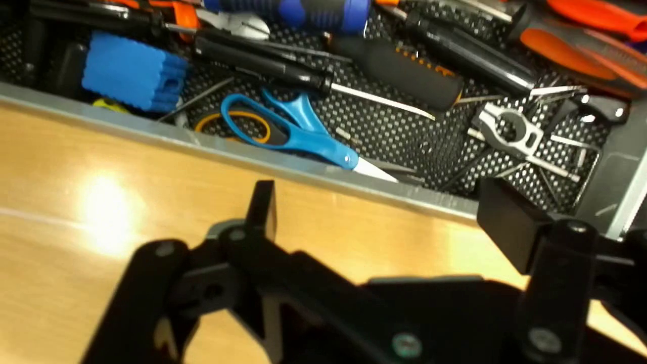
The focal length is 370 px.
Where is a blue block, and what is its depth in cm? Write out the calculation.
Location: (135, 74)
Endpoints: (122, 102), (143, 44)
Size in pixels = sqrt((143 - 122)**2 + (102 - 44)**2) = 62 px
Real size ~ 4.5 cm
Depth = focal length * real size / size in pixels = 370 * 4.5 / 62 = 26.9 cm
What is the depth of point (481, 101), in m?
0.310
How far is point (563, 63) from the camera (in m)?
0.297
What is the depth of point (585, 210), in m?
0.328
